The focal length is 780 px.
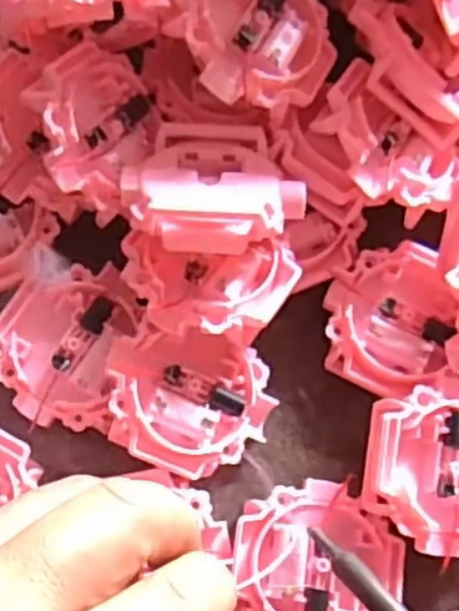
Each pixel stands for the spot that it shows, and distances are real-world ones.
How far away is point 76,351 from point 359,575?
11.0 centimetres

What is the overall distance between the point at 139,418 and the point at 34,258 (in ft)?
0.218

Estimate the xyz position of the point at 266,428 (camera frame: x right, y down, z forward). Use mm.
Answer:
(12, 41, 260)

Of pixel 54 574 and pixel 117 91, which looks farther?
pixel 117 91

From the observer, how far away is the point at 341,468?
0.845 feet

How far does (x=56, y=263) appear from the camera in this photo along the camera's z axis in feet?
0.855

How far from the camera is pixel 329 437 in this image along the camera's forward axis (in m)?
0.262

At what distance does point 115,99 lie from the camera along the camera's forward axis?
0.262 m

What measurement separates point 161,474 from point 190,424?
0.018m

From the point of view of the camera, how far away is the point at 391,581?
238 millimetres

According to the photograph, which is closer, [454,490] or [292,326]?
[454,490]

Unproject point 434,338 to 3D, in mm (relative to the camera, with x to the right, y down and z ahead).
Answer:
(67, 11, 261)

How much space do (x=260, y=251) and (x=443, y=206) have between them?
0.210 feet

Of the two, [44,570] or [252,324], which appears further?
[252,324]

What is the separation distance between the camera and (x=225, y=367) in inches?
10.01

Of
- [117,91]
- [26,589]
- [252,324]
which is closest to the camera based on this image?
[26,589]

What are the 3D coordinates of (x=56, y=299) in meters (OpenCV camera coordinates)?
(-0.056, -0.002, 0.255)

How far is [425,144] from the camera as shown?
0.878ft

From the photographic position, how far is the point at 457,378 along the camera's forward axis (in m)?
0.253

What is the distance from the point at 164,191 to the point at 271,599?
12.8 cm

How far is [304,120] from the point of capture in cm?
26.3

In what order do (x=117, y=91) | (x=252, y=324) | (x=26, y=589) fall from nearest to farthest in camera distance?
(x=26, y=589) < (x=252, y=324) < (x=117, y=91)
